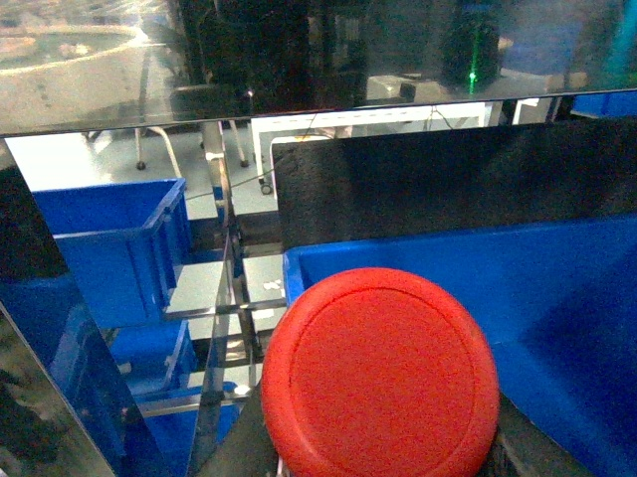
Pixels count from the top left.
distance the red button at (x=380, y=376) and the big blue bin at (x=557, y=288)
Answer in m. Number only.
0.516
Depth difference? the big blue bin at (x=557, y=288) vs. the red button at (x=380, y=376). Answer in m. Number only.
0.432
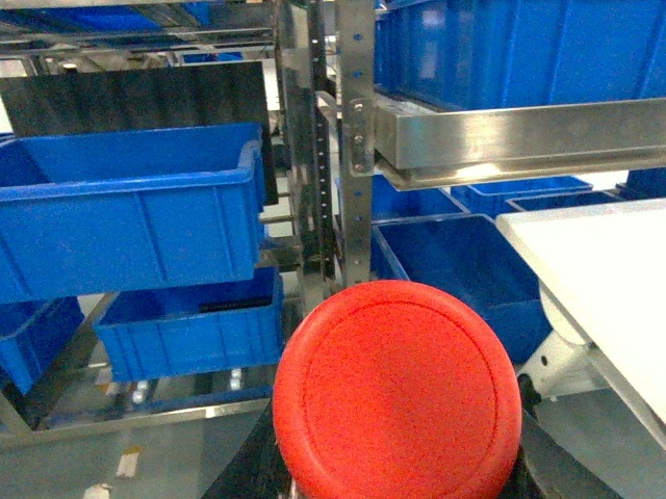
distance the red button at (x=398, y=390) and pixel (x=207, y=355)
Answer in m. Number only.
0.996
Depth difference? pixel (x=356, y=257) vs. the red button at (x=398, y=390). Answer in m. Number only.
0.750
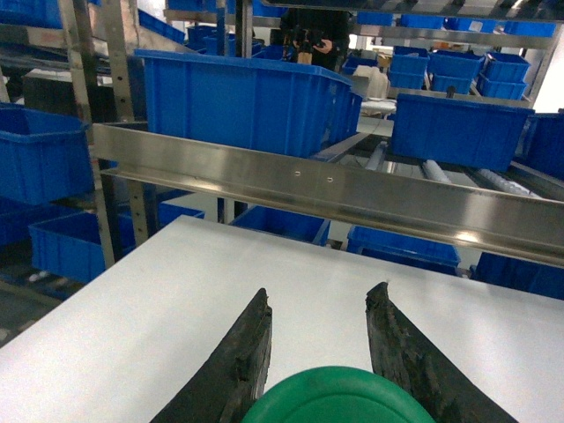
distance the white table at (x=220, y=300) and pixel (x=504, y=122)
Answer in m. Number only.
0.849
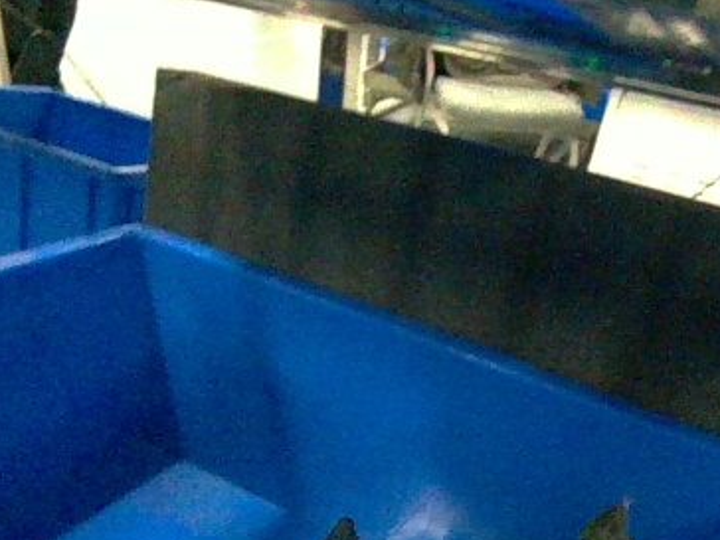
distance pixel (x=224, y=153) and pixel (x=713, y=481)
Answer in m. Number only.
0.357
